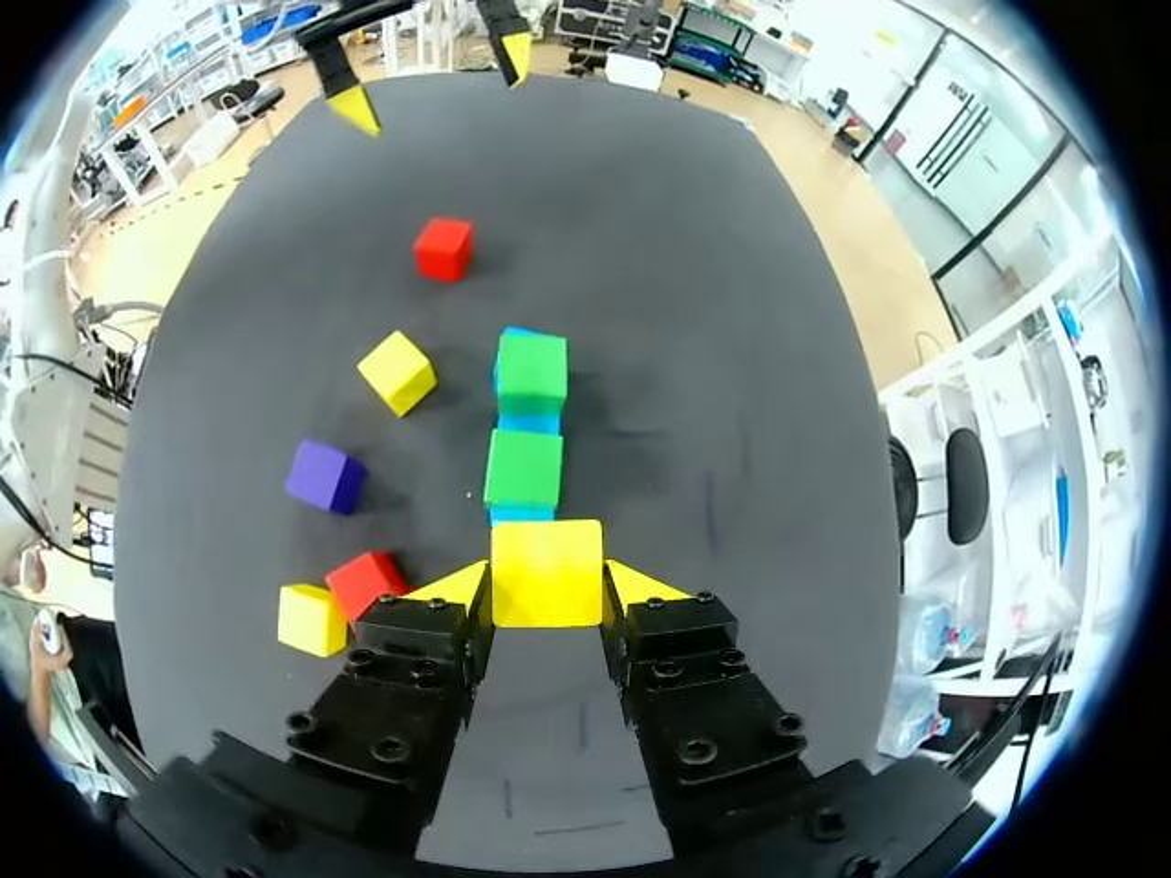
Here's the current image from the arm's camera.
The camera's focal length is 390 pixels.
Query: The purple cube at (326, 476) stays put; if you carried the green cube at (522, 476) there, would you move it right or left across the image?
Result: left
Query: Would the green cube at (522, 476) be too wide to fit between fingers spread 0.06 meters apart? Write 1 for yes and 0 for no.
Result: 0
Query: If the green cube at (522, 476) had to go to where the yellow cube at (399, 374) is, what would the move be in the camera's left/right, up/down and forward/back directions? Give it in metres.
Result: left: 0.069 / up: 0.047 / forward: 0.036
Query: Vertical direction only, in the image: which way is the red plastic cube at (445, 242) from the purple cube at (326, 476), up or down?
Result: up
